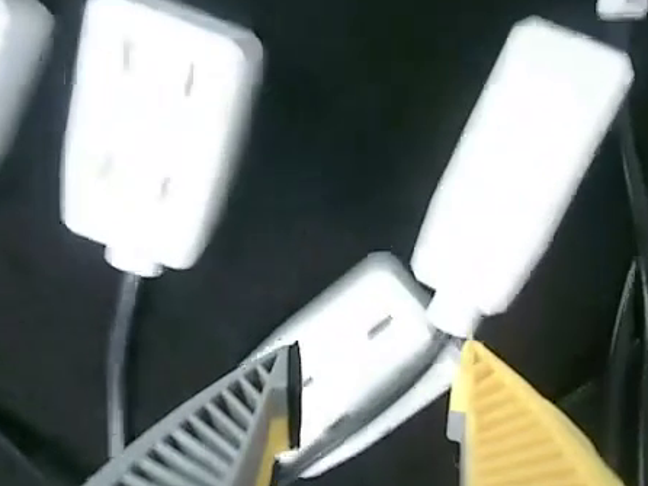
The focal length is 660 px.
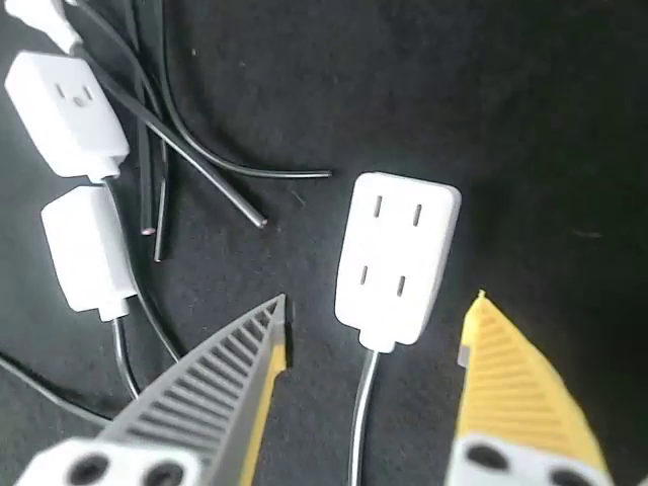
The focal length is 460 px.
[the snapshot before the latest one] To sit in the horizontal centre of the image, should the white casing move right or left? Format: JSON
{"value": "left"}
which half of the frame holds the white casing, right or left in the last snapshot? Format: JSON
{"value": "left"}
